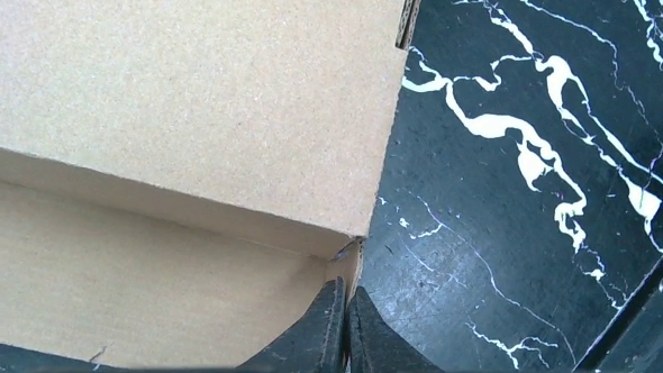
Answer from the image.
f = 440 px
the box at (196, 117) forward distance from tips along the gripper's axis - 0.9 in
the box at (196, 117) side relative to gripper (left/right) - left
